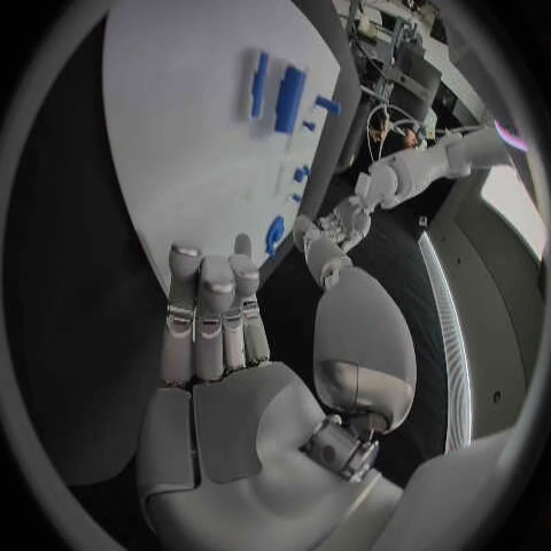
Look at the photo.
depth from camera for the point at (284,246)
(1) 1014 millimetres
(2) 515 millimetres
(2) 515 millimetres

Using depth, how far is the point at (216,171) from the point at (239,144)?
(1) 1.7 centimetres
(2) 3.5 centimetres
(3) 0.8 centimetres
(2) 3.5 centimetres

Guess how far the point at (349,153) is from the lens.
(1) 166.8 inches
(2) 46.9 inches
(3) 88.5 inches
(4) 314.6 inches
(2) 46.9 inches

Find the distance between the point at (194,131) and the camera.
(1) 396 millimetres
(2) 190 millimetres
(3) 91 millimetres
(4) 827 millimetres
(3) 91 millimetres

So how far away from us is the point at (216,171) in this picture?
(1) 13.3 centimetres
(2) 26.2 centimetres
(1) 13.3 centimetres

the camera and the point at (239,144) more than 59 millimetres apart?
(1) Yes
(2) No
(1) Yes

